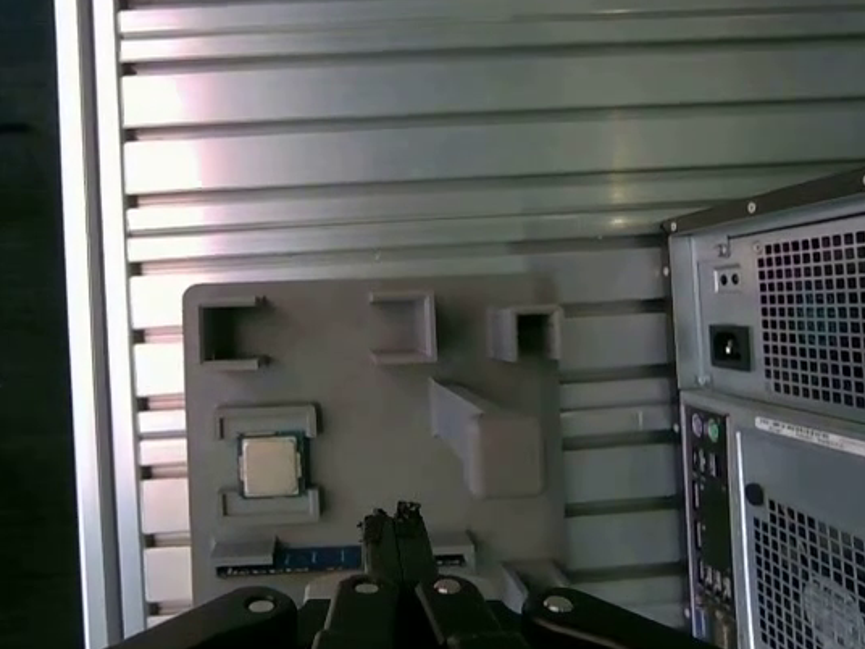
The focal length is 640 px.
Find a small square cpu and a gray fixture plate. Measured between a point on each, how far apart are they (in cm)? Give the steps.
Small square cpu: pixel (271, 470), depth ≈ 35.5 cm
Gray fixture plate: pixel (376, 454), depth ≈ 37.1 cm
Offset in the image plane ≈ 5.9 cm
Depth offset = 37.1 - 35.5 = 1.6 cm
Total distance = sqrt(offset in the image plane^2 + depth offset^2) = sqrt(5.9^2 + 1.6^2) = 6.1 cm
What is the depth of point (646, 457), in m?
0.383
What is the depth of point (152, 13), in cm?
38.2
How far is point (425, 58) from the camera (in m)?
0.386
